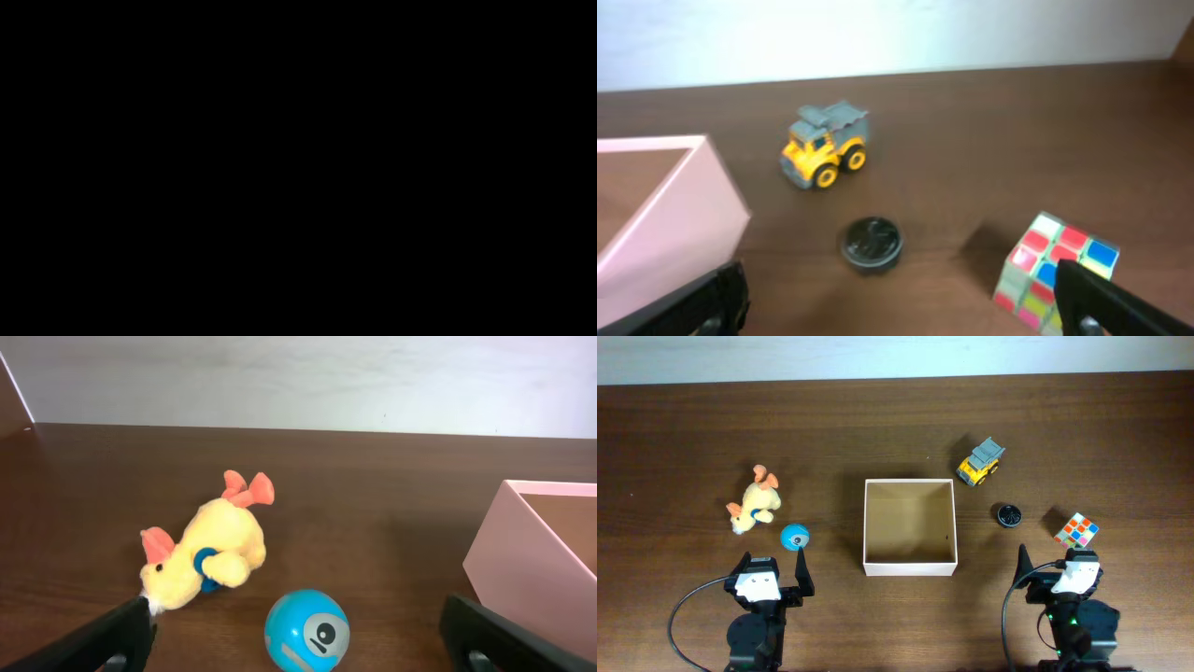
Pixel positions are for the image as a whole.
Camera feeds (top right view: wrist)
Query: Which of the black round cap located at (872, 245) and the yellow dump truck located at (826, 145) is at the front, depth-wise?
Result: The black round cap
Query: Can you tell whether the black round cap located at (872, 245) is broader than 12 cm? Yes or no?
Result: No
